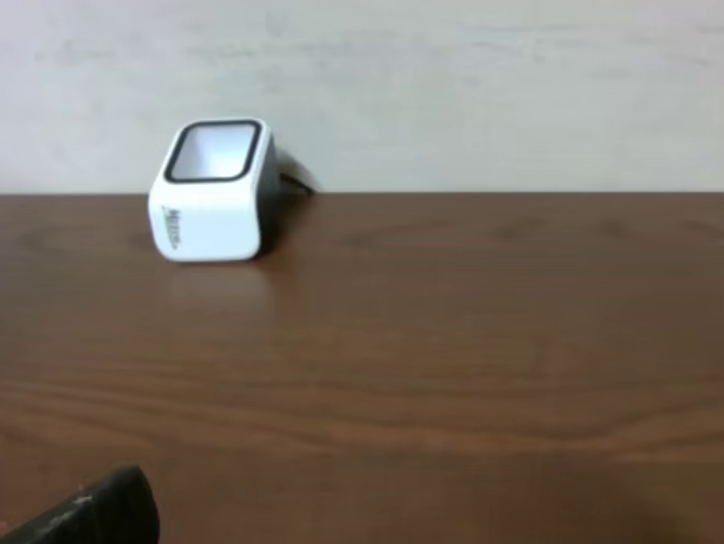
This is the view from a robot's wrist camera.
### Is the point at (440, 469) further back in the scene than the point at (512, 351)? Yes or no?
No

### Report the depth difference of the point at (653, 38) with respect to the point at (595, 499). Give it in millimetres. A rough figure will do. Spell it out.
Two hundred thirty-one millimetres

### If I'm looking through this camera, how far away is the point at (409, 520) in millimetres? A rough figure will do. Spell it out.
Two hundred eighty-four millimetres

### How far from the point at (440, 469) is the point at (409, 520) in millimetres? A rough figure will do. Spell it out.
Thirty-four millimetres

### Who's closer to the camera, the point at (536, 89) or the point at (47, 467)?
The point at (47, 467)

